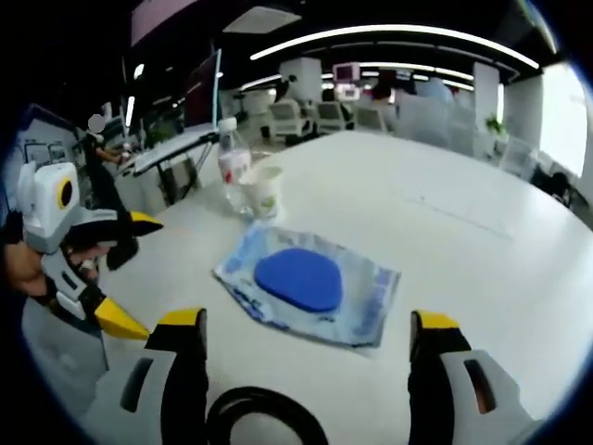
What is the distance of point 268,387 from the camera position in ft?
0.426

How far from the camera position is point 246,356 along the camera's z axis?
15.5 cm

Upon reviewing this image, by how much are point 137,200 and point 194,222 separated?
1.439m

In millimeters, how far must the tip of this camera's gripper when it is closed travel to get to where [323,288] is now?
76

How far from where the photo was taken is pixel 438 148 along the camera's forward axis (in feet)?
2.217

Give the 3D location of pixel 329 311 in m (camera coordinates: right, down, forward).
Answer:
(0.024, 0.086, 0.186)

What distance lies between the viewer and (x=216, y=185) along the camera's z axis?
499mm

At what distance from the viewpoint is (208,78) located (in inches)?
15.37

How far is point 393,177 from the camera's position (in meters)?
0.439

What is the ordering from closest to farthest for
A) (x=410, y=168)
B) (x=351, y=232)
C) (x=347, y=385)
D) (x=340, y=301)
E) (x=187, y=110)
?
(x=347, y=385), (x=340, y=301), (x=351, y=232), (x=410, y=168), (x=187, y=110)

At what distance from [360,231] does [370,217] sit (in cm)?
4.2

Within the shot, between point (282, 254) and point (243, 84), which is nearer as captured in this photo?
point (282, 254)

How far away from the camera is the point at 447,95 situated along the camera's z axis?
4.452 feet

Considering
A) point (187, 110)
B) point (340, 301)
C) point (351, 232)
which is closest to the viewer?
point (340, 301)

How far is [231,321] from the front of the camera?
0.188 metres

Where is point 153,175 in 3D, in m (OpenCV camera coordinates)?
(-1.266, -0.420, 1.236)

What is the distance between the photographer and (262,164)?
1.951ft

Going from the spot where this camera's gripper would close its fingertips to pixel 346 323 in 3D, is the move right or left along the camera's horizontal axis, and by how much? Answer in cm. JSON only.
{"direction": "right", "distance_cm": 2.8}

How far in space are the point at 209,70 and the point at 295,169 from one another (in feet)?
1.311

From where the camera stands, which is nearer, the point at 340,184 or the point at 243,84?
the point at 340,184

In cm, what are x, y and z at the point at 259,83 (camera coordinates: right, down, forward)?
(-126.4, -393.6, 430.2)

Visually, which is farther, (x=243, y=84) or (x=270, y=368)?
(x=243, y=84)

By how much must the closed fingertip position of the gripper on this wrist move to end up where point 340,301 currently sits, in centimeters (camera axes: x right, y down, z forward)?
(2.4, 2.2, 6.2)

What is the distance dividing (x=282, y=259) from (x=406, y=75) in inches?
131.84

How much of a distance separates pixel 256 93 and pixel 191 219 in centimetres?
552.6

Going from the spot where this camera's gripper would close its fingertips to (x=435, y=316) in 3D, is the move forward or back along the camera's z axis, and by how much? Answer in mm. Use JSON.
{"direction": "back", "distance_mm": 45}

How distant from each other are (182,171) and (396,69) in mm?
3268
